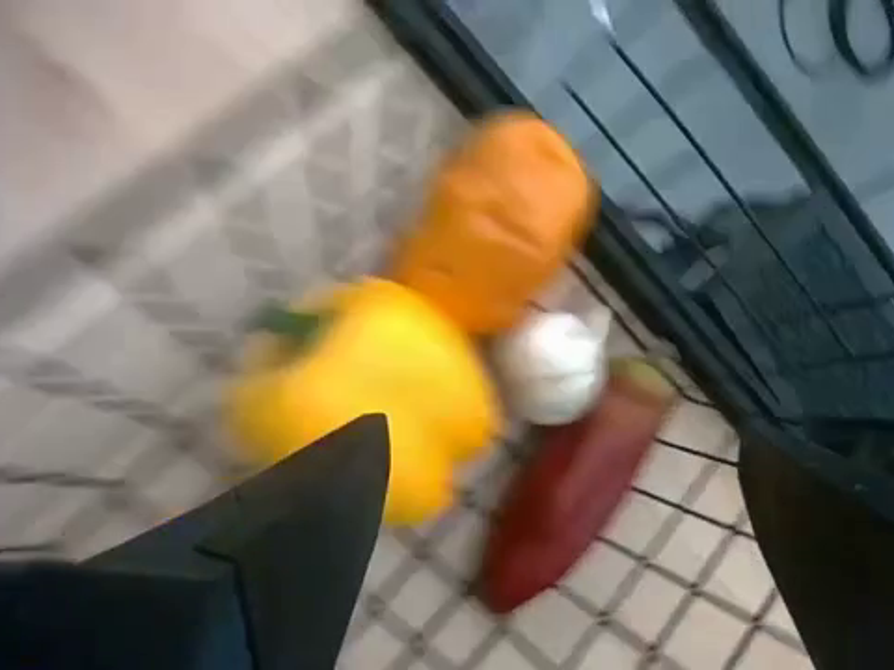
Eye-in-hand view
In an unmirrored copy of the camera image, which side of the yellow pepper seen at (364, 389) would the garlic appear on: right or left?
Right.
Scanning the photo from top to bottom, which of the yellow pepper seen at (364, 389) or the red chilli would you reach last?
The red chilli.
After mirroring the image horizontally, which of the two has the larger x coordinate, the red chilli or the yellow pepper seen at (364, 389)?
The yellow pepper.
